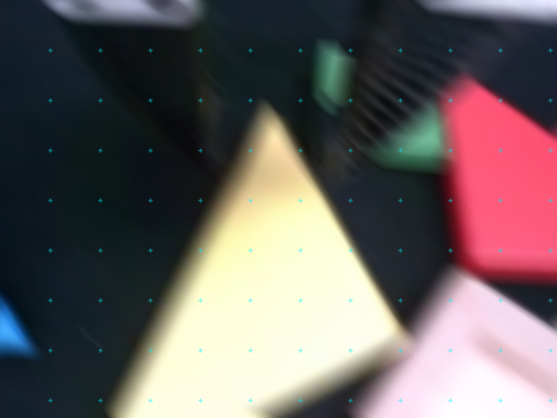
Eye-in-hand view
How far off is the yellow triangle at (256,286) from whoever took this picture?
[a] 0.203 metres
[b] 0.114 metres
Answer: b
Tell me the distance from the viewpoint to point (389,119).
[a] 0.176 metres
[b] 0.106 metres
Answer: b
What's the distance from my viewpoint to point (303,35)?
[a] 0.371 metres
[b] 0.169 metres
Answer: b
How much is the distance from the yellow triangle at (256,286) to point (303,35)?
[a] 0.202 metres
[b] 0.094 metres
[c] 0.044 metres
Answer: b
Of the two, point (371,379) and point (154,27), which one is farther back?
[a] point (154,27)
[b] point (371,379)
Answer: b
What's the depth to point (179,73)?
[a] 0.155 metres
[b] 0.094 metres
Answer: b
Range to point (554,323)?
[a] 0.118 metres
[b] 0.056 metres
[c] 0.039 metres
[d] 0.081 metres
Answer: a
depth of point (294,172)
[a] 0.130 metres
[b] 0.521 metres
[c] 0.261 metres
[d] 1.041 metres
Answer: a
